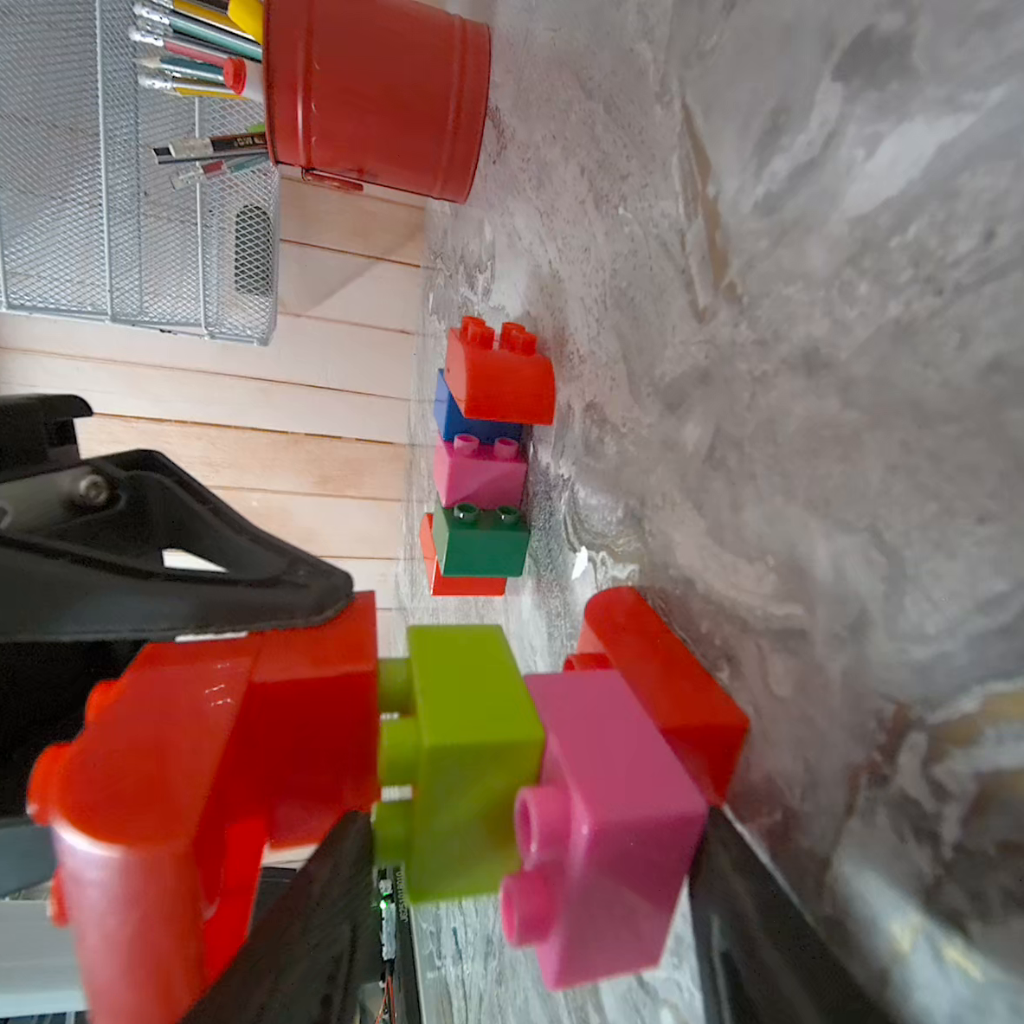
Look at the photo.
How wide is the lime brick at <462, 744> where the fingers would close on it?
24 mm
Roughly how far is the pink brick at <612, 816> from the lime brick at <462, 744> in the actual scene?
24 mm
